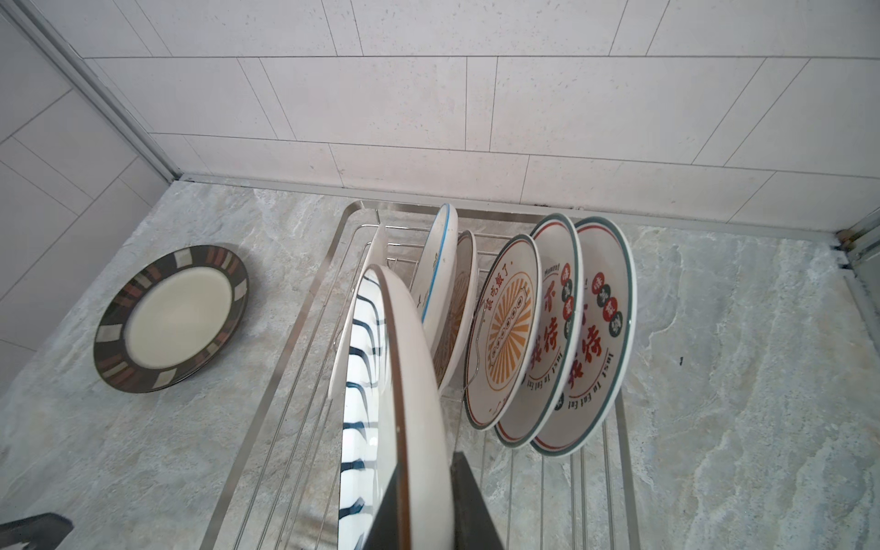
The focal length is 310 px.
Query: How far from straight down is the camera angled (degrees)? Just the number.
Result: 34
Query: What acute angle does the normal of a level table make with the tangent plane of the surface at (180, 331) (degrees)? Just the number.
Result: 89
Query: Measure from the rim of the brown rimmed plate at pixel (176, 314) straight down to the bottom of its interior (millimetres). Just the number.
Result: 16
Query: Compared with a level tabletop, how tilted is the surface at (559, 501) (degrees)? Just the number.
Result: 2
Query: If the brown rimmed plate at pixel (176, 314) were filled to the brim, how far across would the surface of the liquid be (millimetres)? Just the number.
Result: 201
